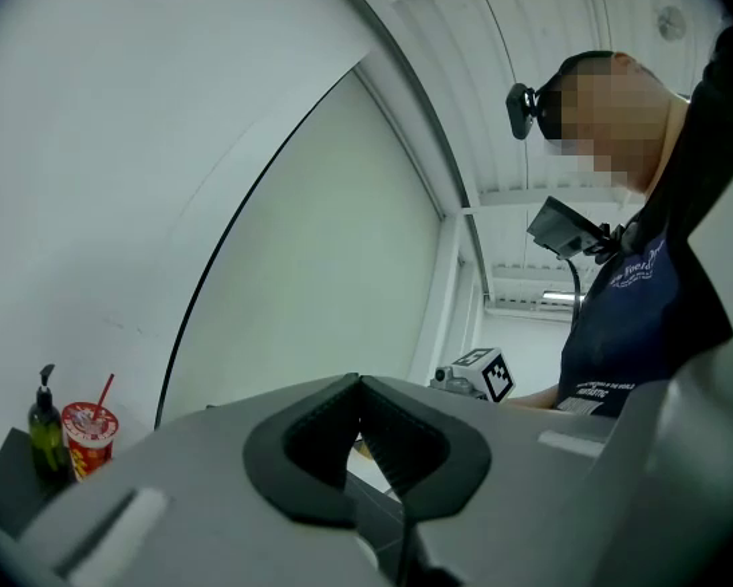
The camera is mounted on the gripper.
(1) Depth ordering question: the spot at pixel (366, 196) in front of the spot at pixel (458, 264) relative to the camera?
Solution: Yes
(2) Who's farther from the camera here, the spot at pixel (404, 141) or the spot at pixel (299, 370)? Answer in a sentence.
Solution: Between the spot at pixel (404, 141) and the spot at pixel (299, 370), the object deeper in the scene is the spot at pixel (404, 141).
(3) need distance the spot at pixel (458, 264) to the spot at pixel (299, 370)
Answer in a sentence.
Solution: The direct distance between the spot at pixel (458, 264) and the spot at pixel (299, 370) works out to 2.55 meters.
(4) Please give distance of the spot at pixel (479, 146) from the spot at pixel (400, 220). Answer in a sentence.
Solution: Measured in 3D, the distance from the spot at pixel (479, 146) to the spot at pixel (400, 220) is 1.04 meters.
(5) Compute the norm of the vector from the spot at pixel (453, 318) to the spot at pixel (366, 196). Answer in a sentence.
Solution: The straight-line distance between the spot at pixel (453, 318) and the spot at pixel (366, 196) is 2.06 meters.
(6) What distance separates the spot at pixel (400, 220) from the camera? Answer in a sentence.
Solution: The camera sees the spot at pixel (400, 220) at a depth of 1.21 meters.
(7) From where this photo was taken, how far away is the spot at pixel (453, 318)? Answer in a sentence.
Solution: The camera is separated from the spot at pixel (453, 318) by 2.48 meters.
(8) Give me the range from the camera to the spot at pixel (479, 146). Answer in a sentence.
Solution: The estimated depth of the spot at pixel (479, 146) from the camera is 1.31 meters.
